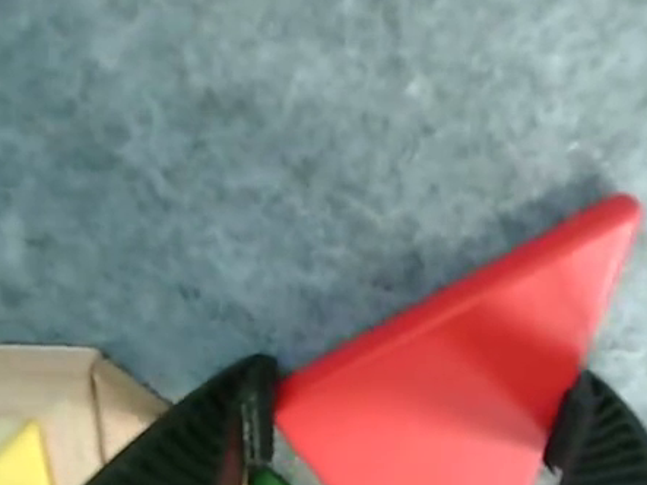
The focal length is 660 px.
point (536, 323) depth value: 102 mm.
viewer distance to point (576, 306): 100 mm.
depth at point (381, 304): 112 mm.
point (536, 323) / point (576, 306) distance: 6 mm.
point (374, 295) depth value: 111 mm.
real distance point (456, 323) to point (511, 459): 30 mm.
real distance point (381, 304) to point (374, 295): 2 mm.
